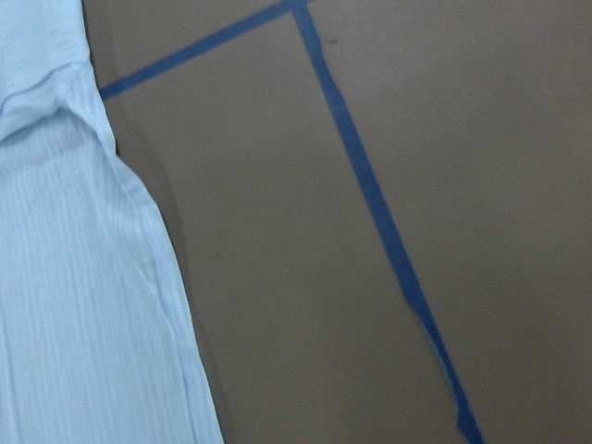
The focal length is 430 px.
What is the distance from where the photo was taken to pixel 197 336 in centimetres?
24.0

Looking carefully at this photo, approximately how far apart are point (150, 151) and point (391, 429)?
0.689 feet

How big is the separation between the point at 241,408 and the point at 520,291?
0.152 m

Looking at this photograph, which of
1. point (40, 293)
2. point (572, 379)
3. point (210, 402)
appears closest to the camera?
point (572, 379)

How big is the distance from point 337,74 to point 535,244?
0.458 feet

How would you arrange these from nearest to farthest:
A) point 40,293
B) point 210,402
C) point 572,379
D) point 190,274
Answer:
point 572,379
point 210,402
point 190,274
point 40,293

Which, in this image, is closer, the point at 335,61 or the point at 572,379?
the point at 572,379

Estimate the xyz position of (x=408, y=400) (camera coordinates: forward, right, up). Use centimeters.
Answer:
(20.8, 5.4, -8.8)

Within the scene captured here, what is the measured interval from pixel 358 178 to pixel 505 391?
0.126 m

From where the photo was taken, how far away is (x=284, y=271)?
0.235 metres

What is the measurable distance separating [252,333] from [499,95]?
18.2cm

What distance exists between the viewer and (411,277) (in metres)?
0.218

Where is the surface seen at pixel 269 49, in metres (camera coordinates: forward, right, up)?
(0.262, -0.017, 0.105)

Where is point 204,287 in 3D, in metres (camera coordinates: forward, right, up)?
(0.244, -0.053, -0.038)

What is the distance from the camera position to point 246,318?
23.5 centimetres

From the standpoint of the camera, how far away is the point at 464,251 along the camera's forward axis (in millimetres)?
214

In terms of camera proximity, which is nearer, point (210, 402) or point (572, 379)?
point (572, 379)

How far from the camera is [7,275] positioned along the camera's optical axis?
0.278 meters

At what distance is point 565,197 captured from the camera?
20.7 cm

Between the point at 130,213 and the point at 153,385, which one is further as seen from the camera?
the point at 130,213

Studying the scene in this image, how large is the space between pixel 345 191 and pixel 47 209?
0.641 ft

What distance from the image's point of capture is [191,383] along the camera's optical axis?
23.2cm

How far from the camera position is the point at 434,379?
0.678 ft
